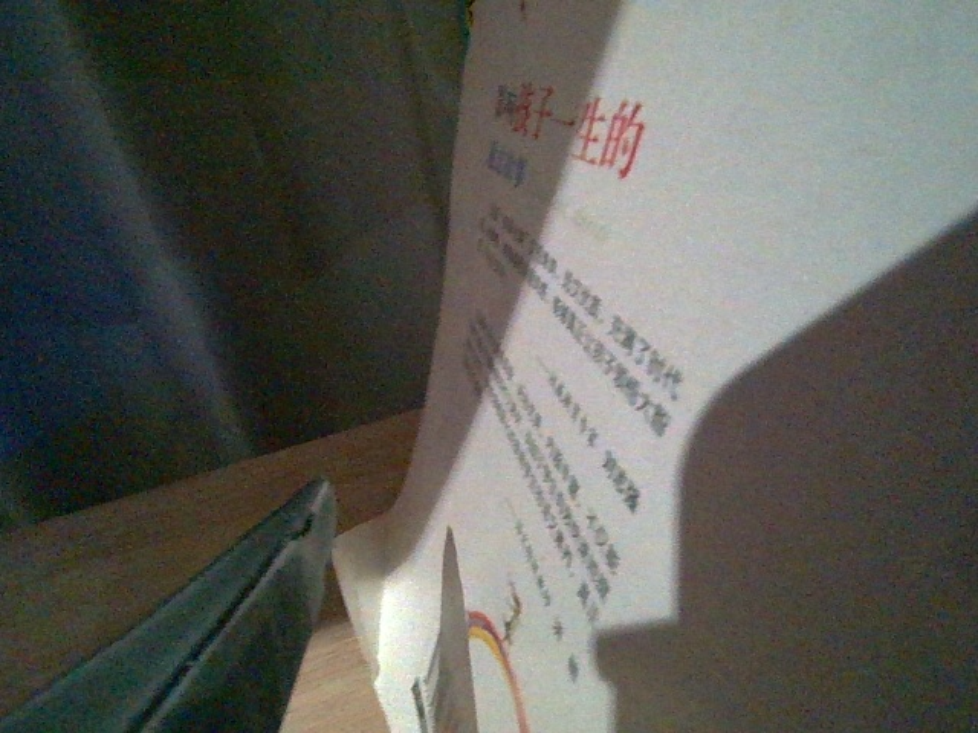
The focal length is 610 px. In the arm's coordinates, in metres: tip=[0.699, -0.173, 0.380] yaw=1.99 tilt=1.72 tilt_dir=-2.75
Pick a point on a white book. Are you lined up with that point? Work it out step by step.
White book: at (673, 306)
Going straight down, the gripper lands at: (541, 503)
Gap right in the image ≈ 0.019 m
Gap up in the image ≈ -0.018 m, ignoring height (the point only appears above the landing spot because of the viewpoint)
Image right, in the arm's axes = (cos(yaw), sin(yaw)) = (cos(1.99), sin(1.99)) = (-0.407, 0.913)
Image up, in the arm's axes = (-sin(yaw), cos(yaw)) = (-0.913, -0.407)
Move = gap right × image right + gap up × image up = 0.019 × (-0.407, 0.913) + (-0.018) × (-0.913, -0.407) = (0.009, 0.025) m
Target = tip + move = (0.699, -0.173) + (0.009, 0.025) = (0.708, -0.148) m
Length of the move = √(0.009² + 0.025²) = 0.027 m
Lined up (within 0.02 m)? 0.027 ≥ 0.02, so no
